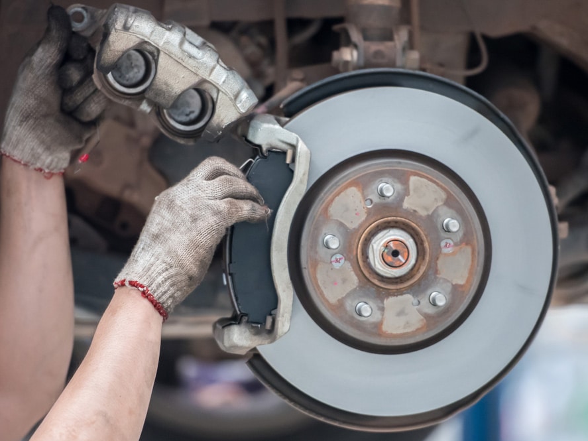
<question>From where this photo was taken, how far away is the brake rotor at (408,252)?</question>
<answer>The distance from the camera to the brake rotor at (408,252) is 95.1cm.</answer>
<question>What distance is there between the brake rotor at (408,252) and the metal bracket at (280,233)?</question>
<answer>Measured point to point, the brake rotor at (408,252) and the metal bracket at (280,233) are 11.5cm apart.</answer>
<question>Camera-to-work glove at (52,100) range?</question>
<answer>The camera's distance to the work glove at (52,100) comes out to 102.9cm.</answer>
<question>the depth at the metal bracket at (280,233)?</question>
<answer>In camera coordinates, the metal bracket at (280,233) has a depth of 93.7cm.</answer>
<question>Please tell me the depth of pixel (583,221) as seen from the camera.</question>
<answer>The distance from the camera to pixel (583,221) is 125.7cm.</answer>
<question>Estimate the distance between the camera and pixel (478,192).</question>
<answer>Pixel (478,192) appears at a camera distance of 97.7cm.</answer>
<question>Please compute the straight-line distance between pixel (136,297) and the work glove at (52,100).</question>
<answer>From pixel (136,297) to the work glove at (52,100) it is 23.3cm.</answer>
